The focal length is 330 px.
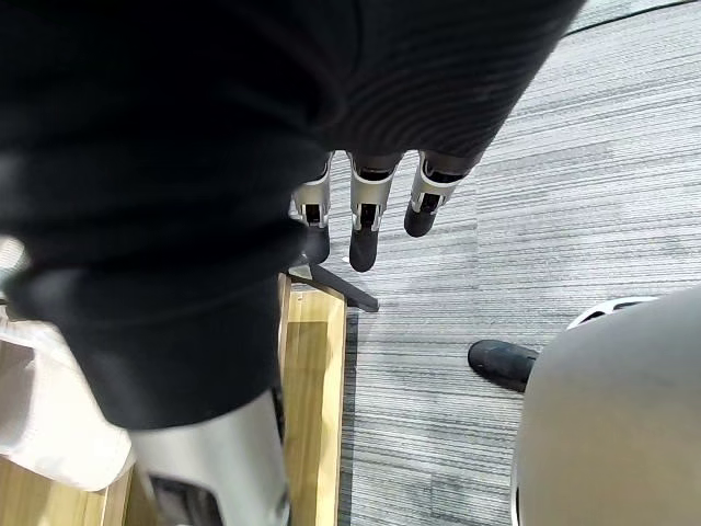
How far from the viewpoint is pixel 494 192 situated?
23.25 inches

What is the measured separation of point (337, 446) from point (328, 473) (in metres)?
0.041

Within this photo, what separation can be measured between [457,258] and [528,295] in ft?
0.419

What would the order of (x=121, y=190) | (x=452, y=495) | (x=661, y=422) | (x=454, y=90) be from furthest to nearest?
(x=452, y=495) > (x=661, y=422) > (x=454, y=90) > (x=121, y=190)

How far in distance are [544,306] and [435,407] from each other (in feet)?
0.780

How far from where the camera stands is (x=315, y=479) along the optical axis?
503mm

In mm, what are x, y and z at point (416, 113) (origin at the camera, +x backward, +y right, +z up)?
(-70, 16, 35)

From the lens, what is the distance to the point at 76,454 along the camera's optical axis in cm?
19.6

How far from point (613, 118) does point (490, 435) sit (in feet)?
1.810

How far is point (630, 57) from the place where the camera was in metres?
0.547

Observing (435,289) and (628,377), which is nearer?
(628,377)

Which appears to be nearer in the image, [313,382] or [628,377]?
[628,377]

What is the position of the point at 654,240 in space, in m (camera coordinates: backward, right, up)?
(-0.479, 0.460, 0.054)

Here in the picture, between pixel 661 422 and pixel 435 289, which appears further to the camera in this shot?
pixel 435 289

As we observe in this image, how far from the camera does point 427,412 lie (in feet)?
1.818

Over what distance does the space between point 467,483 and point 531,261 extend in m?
0.364

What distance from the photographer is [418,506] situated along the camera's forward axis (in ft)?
1.730

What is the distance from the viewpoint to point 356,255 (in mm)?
188

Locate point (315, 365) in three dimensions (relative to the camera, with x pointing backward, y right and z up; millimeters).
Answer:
(-547, -41, -146)

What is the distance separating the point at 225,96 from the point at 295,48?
13 millimetres

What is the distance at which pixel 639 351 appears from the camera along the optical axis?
13.1 cm

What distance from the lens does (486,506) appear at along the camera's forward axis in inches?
19.28

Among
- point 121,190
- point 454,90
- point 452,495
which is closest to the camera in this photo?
point 121,190
